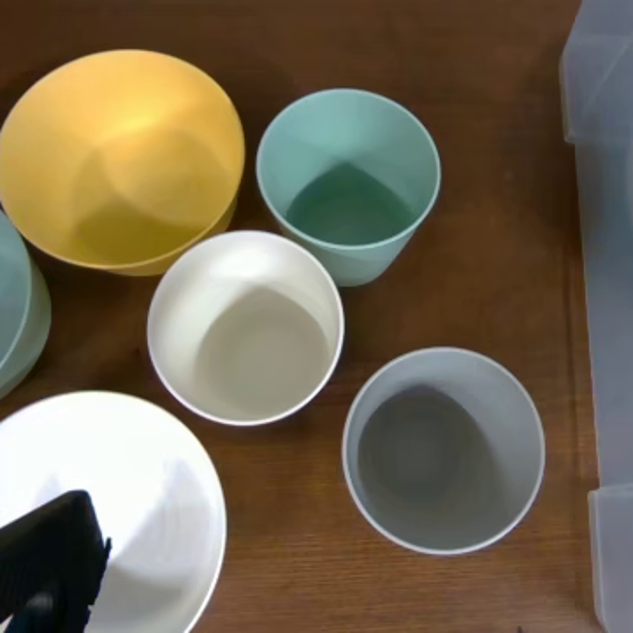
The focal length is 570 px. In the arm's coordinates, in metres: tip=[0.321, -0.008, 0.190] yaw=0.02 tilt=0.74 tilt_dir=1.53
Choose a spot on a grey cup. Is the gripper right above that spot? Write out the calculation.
Grey cup: at (442, 436)
Going straight down, the gripper lands at: (359, 501)
Error right in the picture ≈ 0.044 m
Error up in the picture ≈ 0.030 m
Picture right, in the arm's axes = (cos(yaw), sin(yaw)) = (cos(0.02), sin(0.02)) = (1.000, 0.020)
Picture up, in the arm's axes = (-sin(yaw), cos(yaw)) = (-0.020, 1.000)
Move = error right × picture right + error up × picture up = 0.044 × (1.000, 0.020) + 0.030 × (-0.020, 1.000) = (0.043, 0.031) m
New position = tip + move = (0.321, -0.008) + (0.043, 0.031) = (0.364, 0.023) m
Length of the move = √(0.043² + 0.031²) = 0.053 m
Lined up (within 0.02 m)? 0.053 ≥ 0.02, so no
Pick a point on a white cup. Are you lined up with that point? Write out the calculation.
White cup: at (247, 308)
Going straight down, the gripper lands at: (359, 501)
Error right in the picture ≈ -0.057 m
Error up in the picture ≈ 0.092 m
Picture right, in the arm's axes = (cos(yaw), sin(yaw)) = (cos(0.02), sin(0.02)) = (1.000, 0.020)
Picture up, in the arm's axes = (-sin(yaw), cos(yaw)) = (-0.020, 1.000)
Move = error right × picture right + error up × picture up = -0.057 × (1.000, 0.020) + 0.092 × (-0.020, 1.000) = (-0.059, 0.091) m
New position = tip + move = (0.321, -0.008) + (-0.059, 0.091) = (0.262, 0.083) m
Length of the move = √((-0.059)² + 0.091²) = 0.108 m
Lined up (within 0.02 m)? 0.108 ≥ 0.02, so no
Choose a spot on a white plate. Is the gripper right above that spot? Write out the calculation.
White plate: at (90, 440)
Going straight down, the gripper lands at: (359, 501)
Error right in the picture ≈ -0.126 m
Error up in the picture ≈ 0.025 m
Picture right, in the arm's axes = (cos(yaw), sin(yaw)) = (cos(0.02), sin(0.02)) = (1.000, 0.020)
Picture up, in the arm's axes = (-sin(yaw), cos(yaw)) = (-0.020, 1.000)
Move = error right × picture right + error up × picture up = -0.126 × (1.000, 0.020) + 0.025 × (-0.020, 1.000) = (-0.127, 0.022) m
New position = tip + move = (0.321, -0.008) + (-0.127, 0.022) = (0.194, 0.014) m
Length of the move = √((-0.127)² + 0.022²) = 0.129 m
Lined up (within 0.02 m)? 0.129 ≥ 0.02, so no
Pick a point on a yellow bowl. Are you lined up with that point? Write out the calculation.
Yellow bowl: at (122, 139)
Going straight down, the gripper lands at: (359, 501)
Error right in the picture ≈ -0.138 m
Error up in the picture ≈ 0.196 m
Picture right, in the arm's axes = (cos(yaw), sin(yaw)) = (cos(0.02), sin(0.02)) = (1.000, 0.020)
Picture up, in the arm's axes = (-sin(yaw), cos(yaw)) = (-0.020, 1.000)
Move = error right × picture right + error up × picture up = -0.138 × (1.000, 0.020) + 0.196 × (-0.020, 1.000) = (-0.142, 0.193) m
New position = tip + move = (0.321, -0.008) + (-0.142, 0.193) = (0.179, 0.185) m
Length of the move = √((-0.142)² + 0.193²) = 0.240 m
Lined up (within 0.02 m)? 0.240 ≥ 0.02, so no
